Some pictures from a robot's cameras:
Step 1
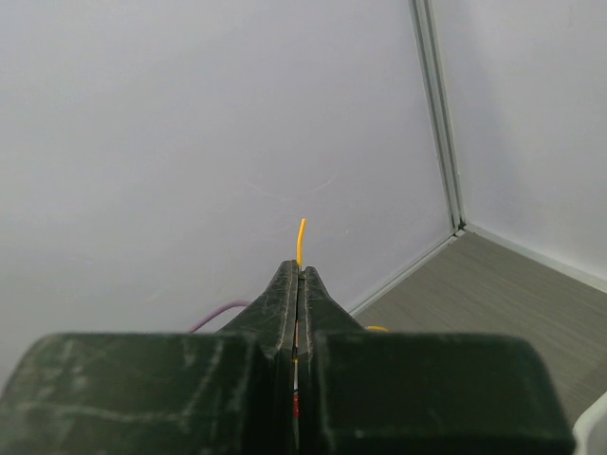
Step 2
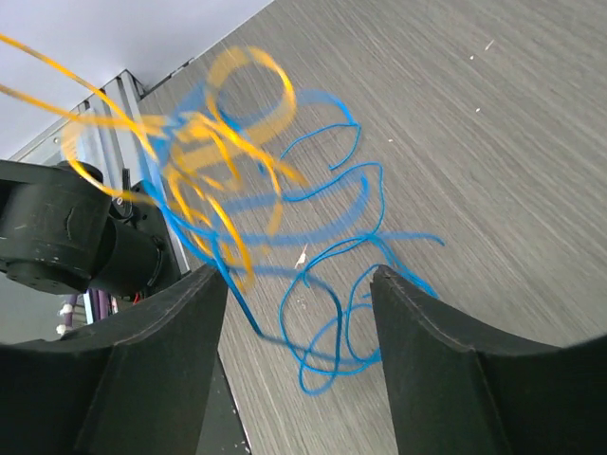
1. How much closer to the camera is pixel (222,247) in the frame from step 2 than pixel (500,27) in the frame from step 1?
26.3 cm.
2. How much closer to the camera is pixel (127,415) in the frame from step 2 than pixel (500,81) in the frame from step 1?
59.1 cm.
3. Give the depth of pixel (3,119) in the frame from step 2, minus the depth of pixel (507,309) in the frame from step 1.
-22.8 cm.
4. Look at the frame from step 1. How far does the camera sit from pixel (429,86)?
78.2 cm.
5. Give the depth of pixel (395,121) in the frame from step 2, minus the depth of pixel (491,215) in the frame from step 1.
-55.1 cm.
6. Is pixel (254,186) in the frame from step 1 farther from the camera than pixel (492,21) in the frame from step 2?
Yes.
